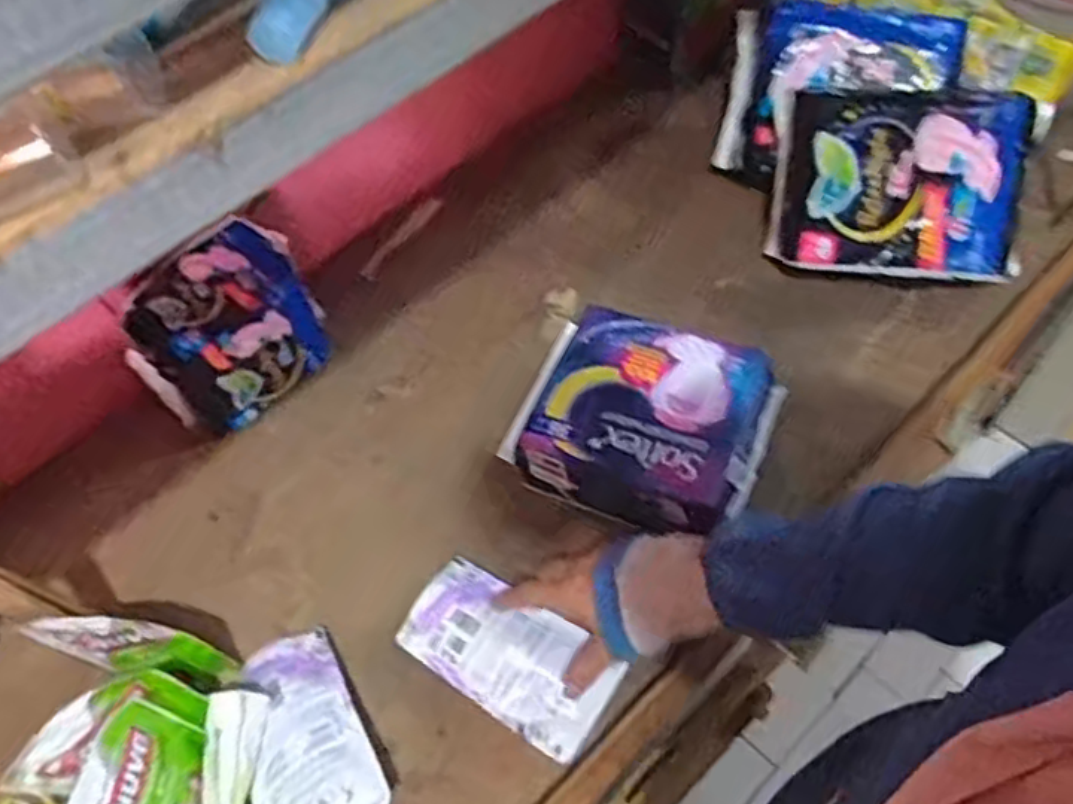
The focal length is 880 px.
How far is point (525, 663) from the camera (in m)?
0.622
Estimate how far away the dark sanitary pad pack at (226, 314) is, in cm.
70.8
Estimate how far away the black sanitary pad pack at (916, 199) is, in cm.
74.9
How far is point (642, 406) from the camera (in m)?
0.649
